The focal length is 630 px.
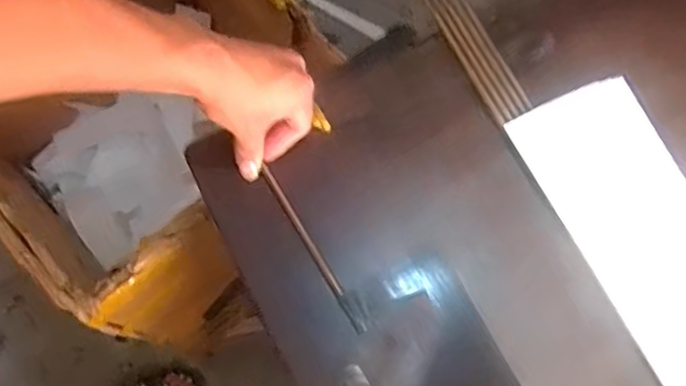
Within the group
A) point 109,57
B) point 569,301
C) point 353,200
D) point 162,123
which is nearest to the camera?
point 109,57

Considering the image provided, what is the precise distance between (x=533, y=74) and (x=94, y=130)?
33.91 inches

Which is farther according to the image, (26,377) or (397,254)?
(26,377)

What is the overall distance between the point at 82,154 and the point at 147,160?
0.122 meters

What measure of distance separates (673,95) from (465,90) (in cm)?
19.4

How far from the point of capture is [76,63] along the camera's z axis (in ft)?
1.189

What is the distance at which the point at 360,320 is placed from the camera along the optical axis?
50.2 cm

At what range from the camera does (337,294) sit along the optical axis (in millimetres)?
513

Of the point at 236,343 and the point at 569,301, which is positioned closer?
the point at 569,301

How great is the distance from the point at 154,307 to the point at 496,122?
50.8 cm

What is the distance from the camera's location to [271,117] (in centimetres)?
47.8

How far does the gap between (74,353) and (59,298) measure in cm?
81.6

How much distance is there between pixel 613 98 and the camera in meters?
0.560

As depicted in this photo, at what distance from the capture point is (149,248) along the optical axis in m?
0.671

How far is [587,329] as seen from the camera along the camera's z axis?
19.06 inches

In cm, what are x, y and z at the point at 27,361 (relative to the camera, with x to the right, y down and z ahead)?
(-66.1, 35.3, 132.2)

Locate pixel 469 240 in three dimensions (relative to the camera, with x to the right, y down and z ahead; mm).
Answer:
(103, 38, 510)

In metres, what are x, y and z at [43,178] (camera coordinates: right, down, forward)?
(-0.522, -0.026, 1.101)

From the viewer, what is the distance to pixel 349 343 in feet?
1.631

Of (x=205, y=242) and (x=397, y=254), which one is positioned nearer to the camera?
(x=397, y=254)

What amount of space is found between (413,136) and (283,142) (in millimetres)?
113

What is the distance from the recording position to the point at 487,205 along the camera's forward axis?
51.4 cm

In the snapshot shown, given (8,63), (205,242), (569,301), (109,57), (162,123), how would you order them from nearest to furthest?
(8,63)
(109,57)
(569,301)
(205,242)
(162,123)
